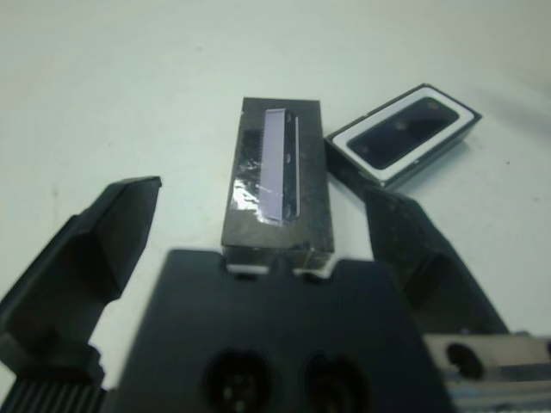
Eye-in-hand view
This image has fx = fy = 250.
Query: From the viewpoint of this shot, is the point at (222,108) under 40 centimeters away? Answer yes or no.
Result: Yes
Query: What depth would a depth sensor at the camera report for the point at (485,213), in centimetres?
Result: About 16.2 centimeters from the camera.
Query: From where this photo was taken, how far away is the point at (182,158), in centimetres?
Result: Depth: 18.2 centimeters.
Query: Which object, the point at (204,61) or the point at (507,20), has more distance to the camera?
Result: That's the point at (507,20).
